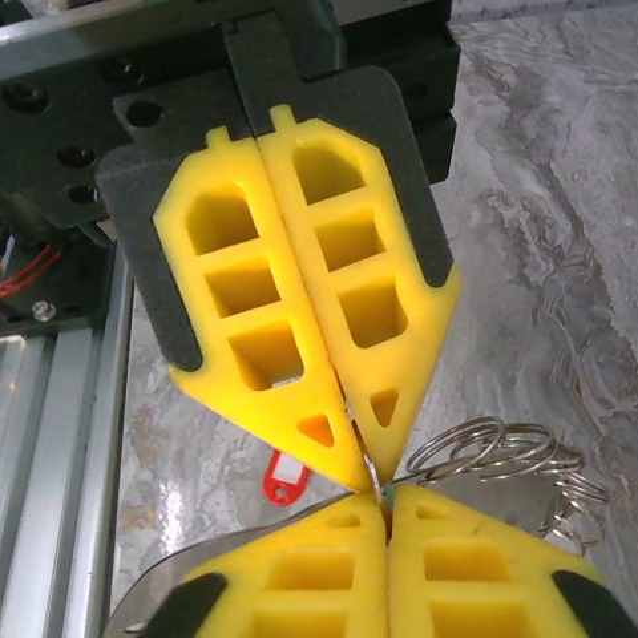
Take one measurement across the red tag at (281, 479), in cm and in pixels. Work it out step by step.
Actual size ≈ 2.3 cm
Endpoints: (266, 472), (304, 491)
Size in pixels = √((304 − 266)² + (491 − 472)²) = 42 px
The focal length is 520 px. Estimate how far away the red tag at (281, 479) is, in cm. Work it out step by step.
Depth = focal length × actual size ÷ size in pixels = 520 × 2.3 ÷ 42 = 28.5 cm
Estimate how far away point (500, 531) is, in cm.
7.4
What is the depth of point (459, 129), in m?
0.470
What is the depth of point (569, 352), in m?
0.319
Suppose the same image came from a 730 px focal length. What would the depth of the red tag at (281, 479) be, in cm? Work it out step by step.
Depth = focal length × actual size ÷ size in pixels = 730 × 2.3 ÷ 42 = 40.0 cm
